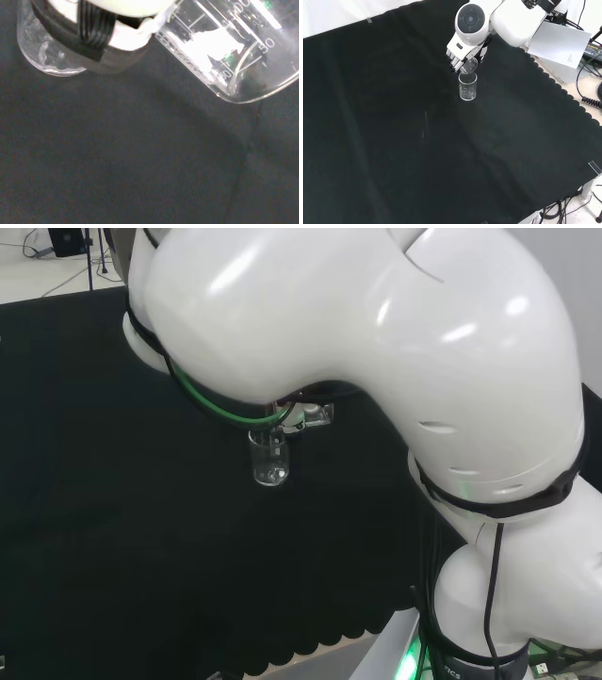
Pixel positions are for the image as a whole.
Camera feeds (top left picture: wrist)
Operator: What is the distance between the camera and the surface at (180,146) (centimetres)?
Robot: roughly 27.0 cm
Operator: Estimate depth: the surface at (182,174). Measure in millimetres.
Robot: roughly 265 mm
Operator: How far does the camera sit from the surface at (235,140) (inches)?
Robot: roughly 11.8 in
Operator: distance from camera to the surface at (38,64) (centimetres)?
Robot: roughly 22.4 cm
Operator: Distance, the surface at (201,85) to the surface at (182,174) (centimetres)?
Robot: roughly 9.4 cm
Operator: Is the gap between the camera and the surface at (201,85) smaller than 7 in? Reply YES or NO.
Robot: NO
